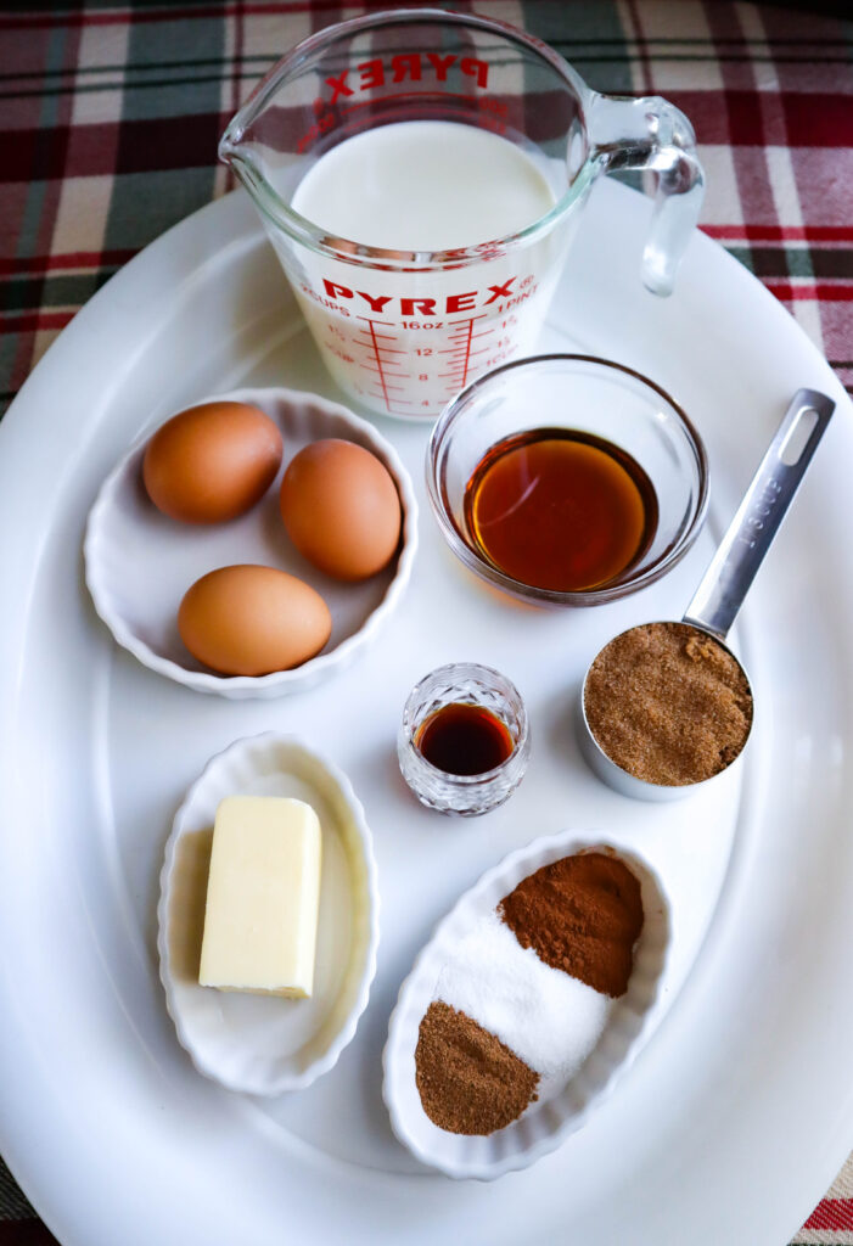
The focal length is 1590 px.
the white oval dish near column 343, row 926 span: 12.0 cm.
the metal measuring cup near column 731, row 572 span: 16.2 cm.
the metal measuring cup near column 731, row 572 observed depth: 57.6 cm.
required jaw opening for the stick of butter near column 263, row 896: 3.6 cm.
